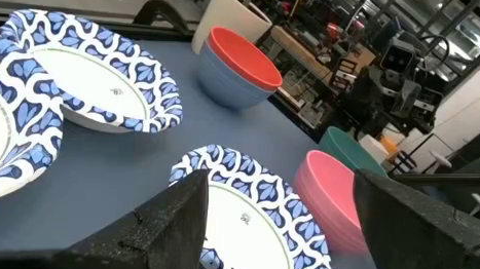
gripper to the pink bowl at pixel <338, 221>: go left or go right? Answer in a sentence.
To reach the pink bowl at pixel <338, 221>, the hand has to go right.
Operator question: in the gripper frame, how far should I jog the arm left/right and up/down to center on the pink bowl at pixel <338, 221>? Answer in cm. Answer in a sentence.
The alignment correction needed for the pink bowl at pixel <338, 221> in the gripper's own frame is 8.7 cm to the right and 17.5 cm down.
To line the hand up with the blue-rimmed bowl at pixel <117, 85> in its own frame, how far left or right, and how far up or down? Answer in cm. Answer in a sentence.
The alignment correction needed for the blue-rimmed bowl at pixel <117, 85> in the gripper's frame is 17.5 cm to the left and 3.7 cm down.
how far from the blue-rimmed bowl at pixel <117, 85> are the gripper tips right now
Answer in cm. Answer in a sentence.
Right now, the blue-rimmed bowl at pixel <117, 85> is 34.9 cm from the gripper tips.
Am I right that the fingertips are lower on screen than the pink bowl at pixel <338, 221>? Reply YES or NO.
NO.
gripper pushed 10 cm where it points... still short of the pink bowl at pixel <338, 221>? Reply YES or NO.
YES.
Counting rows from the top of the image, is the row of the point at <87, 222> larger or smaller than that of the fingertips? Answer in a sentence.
The row number is larger for the point at <87, 222>.
